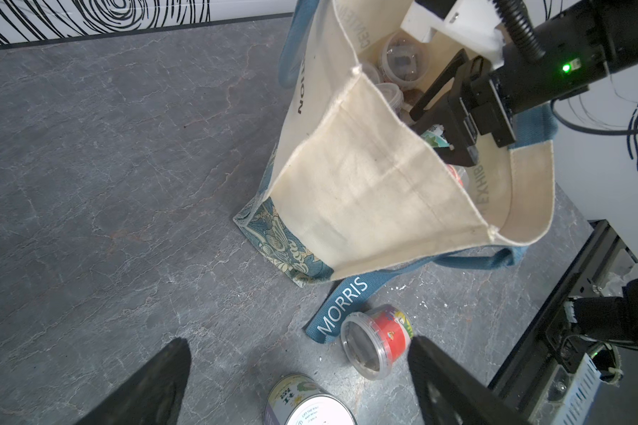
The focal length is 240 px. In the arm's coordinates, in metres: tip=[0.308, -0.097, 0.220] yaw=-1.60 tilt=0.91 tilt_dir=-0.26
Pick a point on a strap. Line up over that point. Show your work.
Strap: pixel (344, 308)
Where the gripper would land: (248, 332)
Error right in the picture ~ 0.126 m
Error up in the picture ~ 0.027 m
Picture right, in the arm's axes = (cos(yaw), sin(yaw)) = (cos(-1.60), sin(-1.60)) = (-0.029, -1.000)
Picture up, in the arm's axes = (-sin(yaw), cos(yaw)) = (1.000, -0.029)
Move = error right * picture right + error up * picture up = 0.126 * (-0.029, -1.000) + 0.027 * (1.000, -0.029) = (0.023, -0.127) m
Target = tip + move = (0.308, -0.097) + (0.023, -0.127) = (0.331, -0.224) m
Length of the move = sqrt(0.023**2 + (-0.127)**2) = 0.129 m
Lined up to begin with (within 0.02 m)? 0.129 >= 0.02, so no
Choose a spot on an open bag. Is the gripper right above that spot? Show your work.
Open bag: pixel (366, 190)
Where the gripper would land: (248, 332)
Error right in the picture ~ 0.054 m
Error up in the picture ~ 0.088 m
Picture right, in the arm's axes = (cos(yaw), sin(yaw)) = (cos(-1.60), sin(-1.60)) = (-0.029, -1.000)
Picture up, in the arm's axes = (-sin(yaw), cos(yaw)) = (1.000, -0.029)
Move = error right * picture right + error up * picture up = 0.054 * (-0.029, -1.000) + 0.088 * (1.000, -0.029) = (0.086, -0.057) m
Target = tip + move = (0.308, -0.097) + (0.086, -0.057) = (0.394, -0.154) m
Length of the move = sqrt(0.086**2 + (-0.057)**2) = 0.103 m
Lined up (within 0.02 m)? 0.103 >= 0.02, so no
